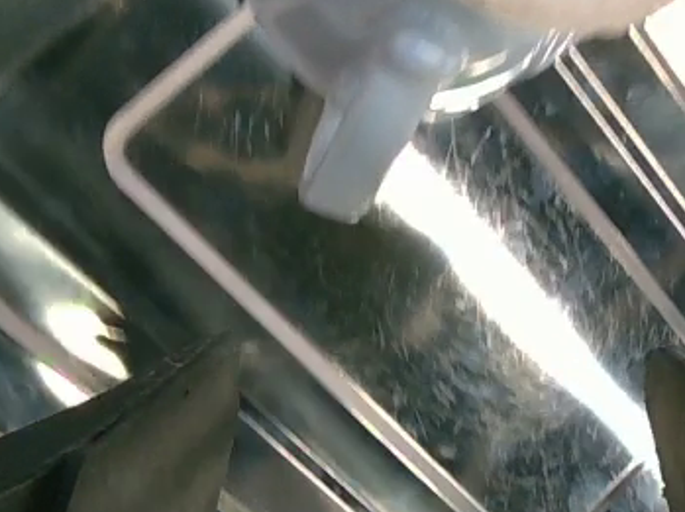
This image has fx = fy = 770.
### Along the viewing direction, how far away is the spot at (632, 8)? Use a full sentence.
From the viewpoint of this photo, the spot at (632, 8) is 4in away.

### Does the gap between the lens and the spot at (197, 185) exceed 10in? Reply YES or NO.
NO

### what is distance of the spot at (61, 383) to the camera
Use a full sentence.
The camera sees the spot at (61, 383) at a depth of 8in.

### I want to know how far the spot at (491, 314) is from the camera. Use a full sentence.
The distance from the camera to the spot at (491, 314) is 8in.

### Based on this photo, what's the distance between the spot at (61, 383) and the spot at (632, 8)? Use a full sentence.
The distance of the spot at (61, 383) from the spot at (632, 8) is about 6in.

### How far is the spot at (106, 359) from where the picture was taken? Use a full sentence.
From the viewpoint of this photo, the spot at (106, 359) is 8in away.

